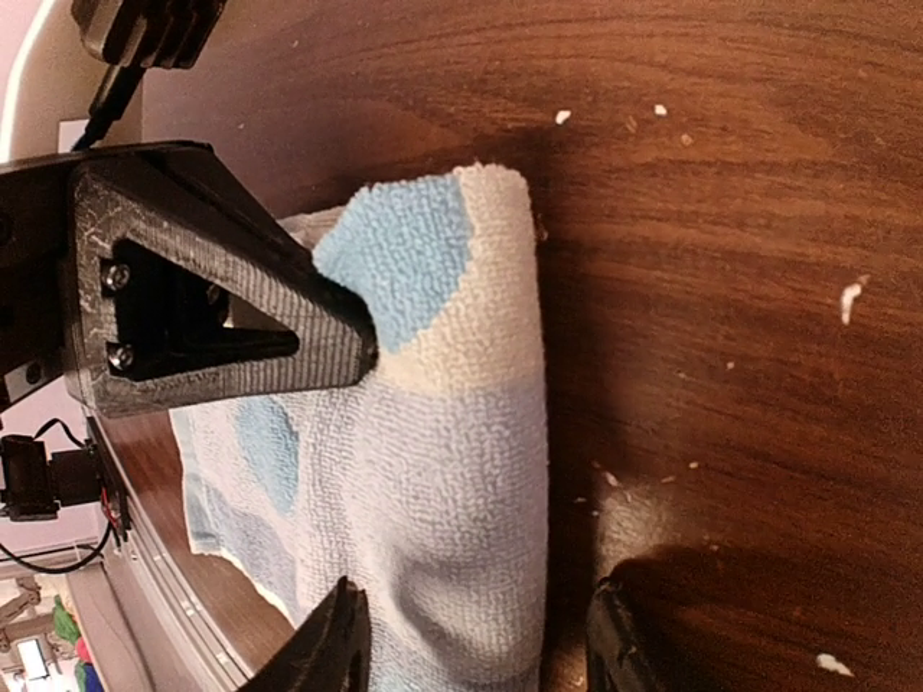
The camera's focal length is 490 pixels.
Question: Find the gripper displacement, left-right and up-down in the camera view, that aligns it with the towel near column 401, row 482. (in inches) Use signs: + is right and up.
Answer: (-1, +1)

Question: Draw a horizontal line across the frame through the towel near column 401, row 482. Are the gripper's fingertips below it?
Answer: yes

